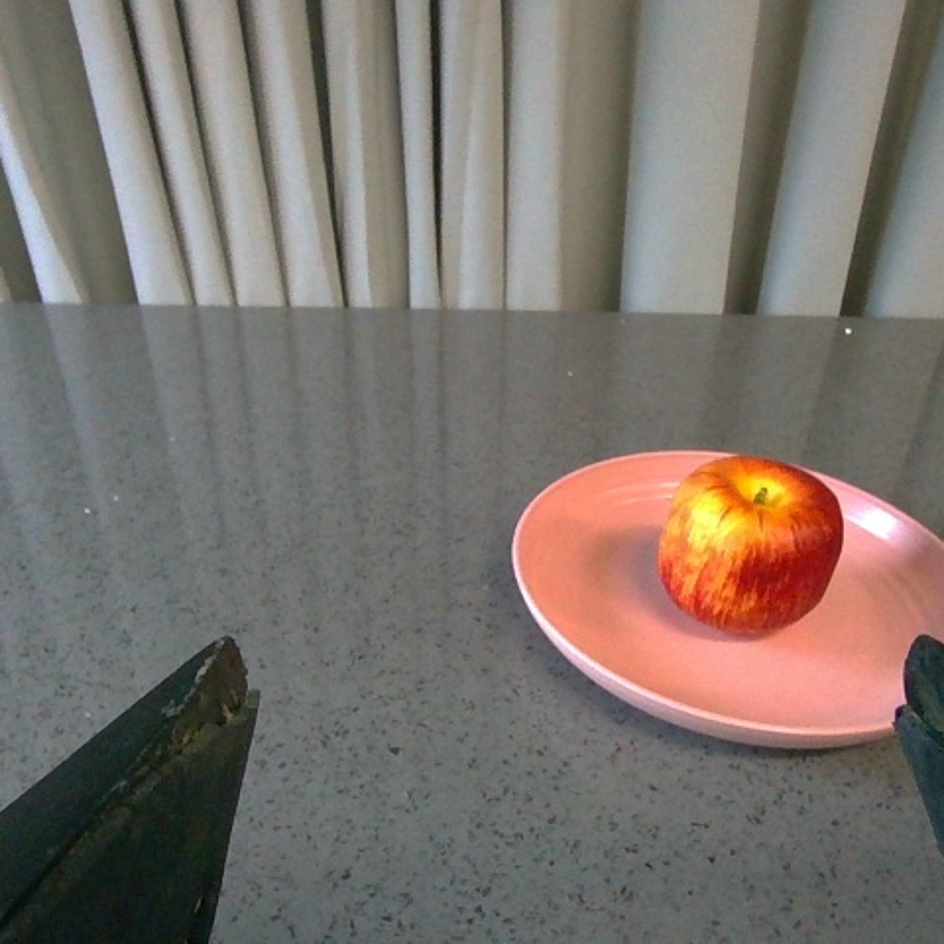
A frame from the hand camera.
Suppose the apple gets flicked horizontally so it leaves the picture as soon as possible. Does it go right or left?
right

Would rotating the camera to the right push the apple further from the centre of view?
no

